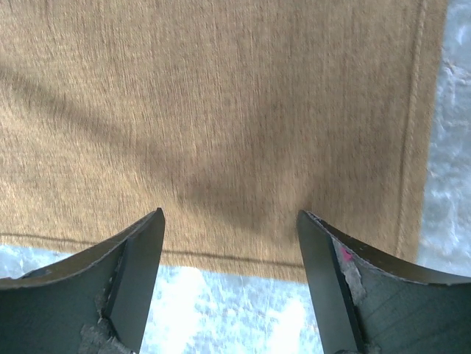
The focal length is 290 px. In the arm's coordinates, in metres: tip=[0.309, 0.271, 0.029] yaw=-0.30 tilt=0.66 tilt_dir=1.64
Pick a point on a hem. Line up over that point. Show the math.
Hem: pixel (221, 259)
Spot straight below the gripper: (238, 207)
Offset right in the picture ≈ -0.011 m
Offset up in the picture ≈ -0.035 m
Picture right, in the arm's axes = (cos(yaw), sin(yaw)) = (cos(-0.30), sin(-0.30)) = (0.955, -0.296)
Picture up, in the arm's axes = (-sin(yaw), cos(yaw)) = (0.296, 0.955)
Move = offset right × picture right + offset up × picture up = -0.011 × (0.955, -0.296) + (-0.035) × (0.296, 0.955) = (-0.021, -0.030) m
Goal = tip + move = (0.309, 0.271) + (-0.021, -0.030) = (0.288, 0.241) m
Distance to move = √((-0.021)² + (-0.030)²) = 0.037 m
Already lined up (within 0.02 m)? 0.037 ≥ 0.02, so no
